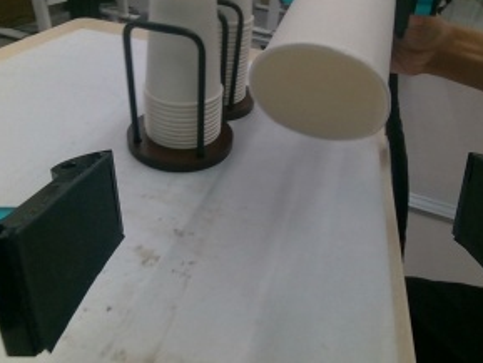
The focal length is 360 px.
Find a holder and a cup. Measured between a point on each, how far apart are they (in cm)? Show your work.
Holder: pixel (164, 158), depth ~ 33.6 cm
Cup: pixel (338, 47), depth ~ 14.9 cm
Difference across the image ~ 12.5 cm
Depth difference = 33.6 - 14.9 = 18.7 cm
Total distance = sqrt(difference across the image**2 + depth difference**2) = sqrt(12.5**2 + 18.7**2) = 22.5 cm
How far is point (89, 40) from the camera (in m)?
0.576
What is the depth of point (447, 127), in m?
1.883
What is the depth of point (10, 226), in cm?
6.1
